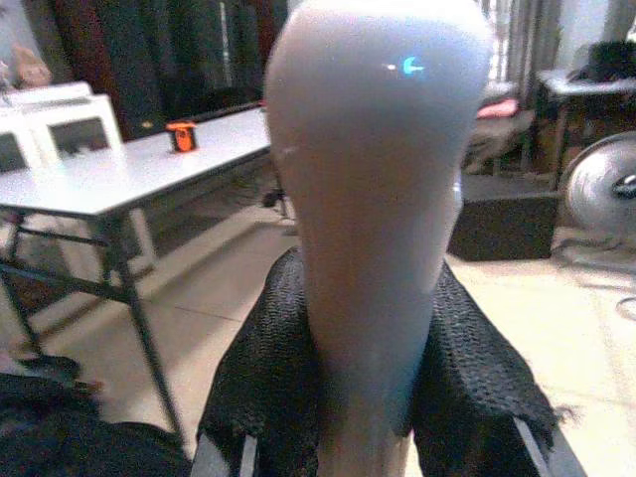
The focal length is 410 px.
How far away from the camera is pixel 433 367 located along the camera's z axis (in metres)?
0.063

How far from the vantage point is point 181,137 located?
118.3 cm

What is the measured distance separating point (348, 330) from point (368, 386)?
0.45 inches

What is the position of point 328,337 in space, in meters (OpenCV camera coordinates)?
(0.001, 0.015, 0.062)

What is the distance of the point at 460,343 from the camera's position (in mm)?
63

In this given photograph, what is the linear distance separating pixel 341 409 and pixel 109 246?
2.902 ft

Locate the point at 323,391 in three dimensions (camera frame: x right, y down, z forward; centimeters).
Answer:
(0.0, 2.5, 6.7)

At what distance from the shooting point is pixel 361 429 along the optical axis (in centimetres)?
7.0

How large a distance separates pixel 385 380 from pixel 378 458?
0.023m

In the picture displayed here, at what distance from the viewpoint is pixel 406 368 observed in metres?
0.063

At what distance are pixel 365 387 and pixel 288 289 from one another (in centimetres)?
2.0

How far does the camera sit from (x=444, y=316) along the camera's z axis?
6.7 cm

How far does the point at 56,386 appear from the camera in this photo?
95.7 cm

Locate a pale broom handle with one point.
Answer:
(373, 200)

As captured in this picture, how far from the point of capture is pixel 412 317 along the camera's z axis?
0.059 meters
